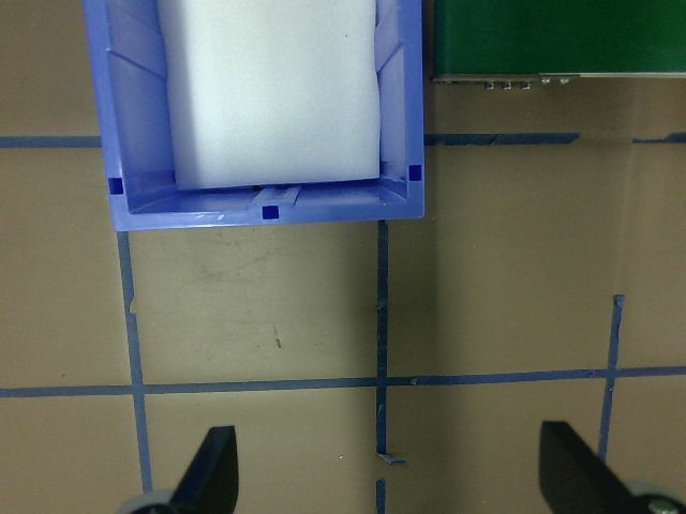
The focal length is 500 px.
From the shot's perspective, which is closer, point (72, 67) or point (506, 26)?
point (506, 26)

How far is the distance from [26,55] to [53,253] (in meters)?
0.175

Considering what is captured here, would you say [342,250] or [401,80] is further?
[342,250]

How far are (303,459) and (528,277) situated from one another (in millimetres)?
299

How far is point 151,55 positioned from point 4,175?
0.648ft

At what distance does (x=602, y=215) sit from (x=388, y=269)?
215mm

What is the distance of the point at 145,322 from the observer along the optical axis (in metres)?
0.482

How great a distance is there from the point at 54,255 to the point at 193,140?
18.3 cm

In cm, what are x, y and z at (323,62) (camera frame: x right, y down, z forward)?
(-1.9, -15.9, 40.4)

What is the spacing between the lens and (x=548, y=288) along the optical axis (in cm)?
49.4

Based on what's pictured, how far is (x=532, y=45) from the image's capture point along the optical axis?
372 mm

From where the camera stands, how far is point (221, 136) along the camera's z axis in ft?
1.348

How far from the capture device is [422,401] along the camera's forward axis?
51.4 cm

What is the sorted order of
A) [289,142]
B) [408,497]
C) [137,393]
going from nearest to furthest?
[289,142] < [137,393] < [408,497]

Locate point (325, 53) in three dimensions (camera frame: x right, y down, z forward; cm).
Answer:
(-1.8, -16.7, 40.3)

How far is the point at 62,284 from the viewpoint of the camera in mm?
470

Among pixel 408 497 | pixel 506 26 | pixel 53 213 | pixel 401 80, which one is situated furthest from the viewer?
pixel 408 497

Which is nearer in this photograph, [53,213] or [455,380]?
[53,213]

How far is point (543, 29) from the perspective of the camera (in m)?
0.370

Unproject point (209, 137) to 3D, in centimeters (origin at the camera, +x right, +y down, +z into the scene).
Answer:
(-11.4, -9.9, 41.0)

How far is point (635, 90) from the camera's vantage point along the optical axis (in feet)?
1.498

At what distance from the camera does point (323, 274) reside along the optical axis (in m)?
0.480

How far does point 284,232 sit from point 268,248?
2.2 centimetres
